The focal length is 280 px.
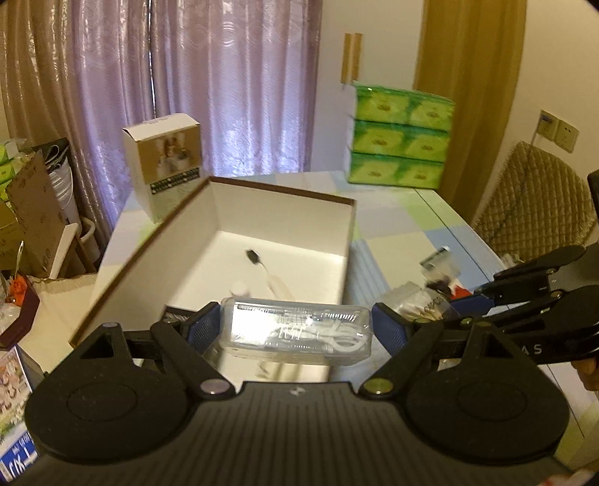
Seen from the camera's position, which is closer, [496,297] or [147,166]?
[496,297]

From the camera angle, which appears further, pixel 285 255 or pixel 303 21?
pixel 303 21

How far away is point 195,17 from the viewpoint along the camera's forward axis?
96.1 centimetres

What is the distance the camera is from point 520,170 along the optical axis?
73.9cm

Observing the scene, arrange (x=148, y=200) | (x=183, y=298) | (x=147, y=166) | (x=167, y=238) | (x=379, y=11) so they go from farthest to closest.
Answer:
(x=379, y=11)
(x=148, y=200)
(x=147, y=166)
(x=183, y=298)
(x=167, y=238)

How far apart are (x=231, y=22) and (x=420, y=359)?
149.4cm

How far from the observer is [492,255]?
519 millimetres

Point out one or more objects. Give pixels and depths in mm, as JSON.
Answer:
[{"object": "open brown box", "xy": [284, 239], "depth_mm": 498}]

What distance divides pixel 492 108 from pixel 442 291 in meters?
0.80

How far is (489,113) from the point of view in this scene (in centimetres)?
75.3

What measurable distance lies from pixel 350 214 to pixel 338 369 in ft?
0.77

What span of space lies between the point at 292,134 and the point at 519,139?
1139mm

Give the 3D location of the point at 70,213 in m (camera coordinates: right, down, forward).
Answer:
(-1.202, -0.134, 1.104)

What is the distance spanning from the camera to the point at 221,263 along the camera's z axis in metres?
0.46

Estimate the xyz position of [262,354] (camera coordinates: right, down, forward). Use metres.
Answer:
(-0.019, 0.062, 0.139)

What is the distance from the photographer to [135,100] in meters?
1.11

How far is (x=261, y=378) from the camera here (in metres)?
0.31

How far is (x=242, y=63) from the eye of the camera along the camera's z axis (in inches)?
46.48
